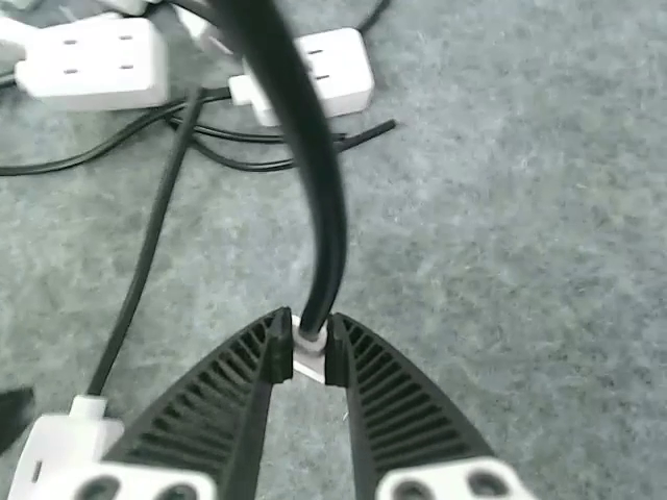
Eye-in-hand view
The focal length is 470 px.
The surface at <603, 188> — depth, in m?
about 0.199 m

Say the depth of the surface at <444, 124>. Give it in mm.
about 209 mm

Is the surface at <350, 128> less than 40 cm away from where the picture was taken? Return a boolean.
true

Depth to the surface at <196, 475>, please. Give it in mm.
about 76 mm

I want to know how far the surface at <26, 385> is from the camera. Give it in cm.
about 19.1 cm

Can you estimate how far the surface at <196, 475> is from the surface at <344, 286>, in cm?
about 12.3 cm

